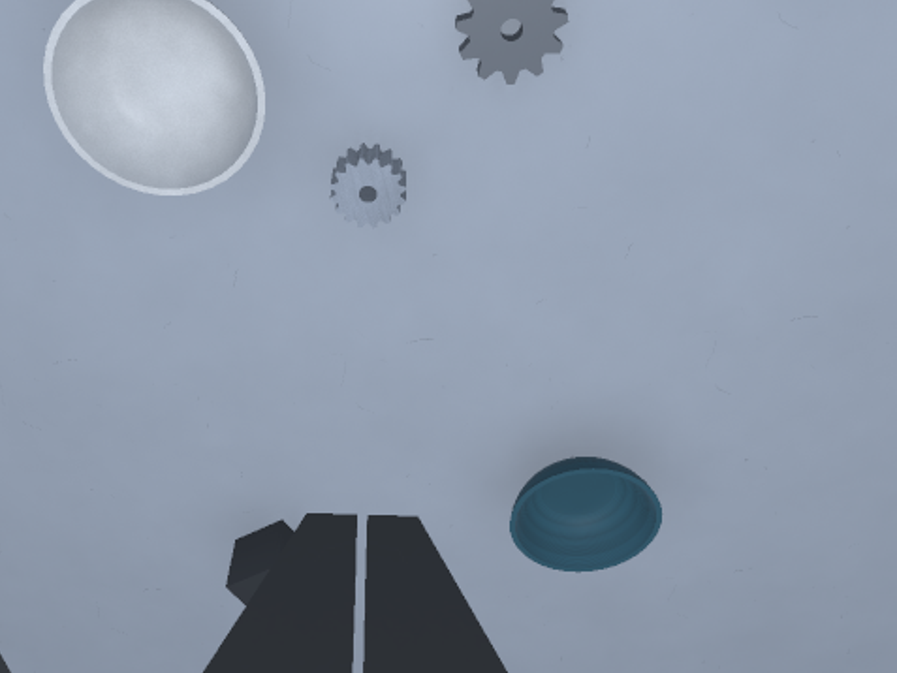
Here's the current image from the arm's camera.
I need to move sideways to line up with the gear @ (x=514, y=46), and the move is 2.1 in right.
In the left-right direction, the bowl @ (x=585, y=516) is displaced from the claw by 4.8 in right.
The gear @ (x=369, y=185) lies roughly 11.1 in from the fingertips.
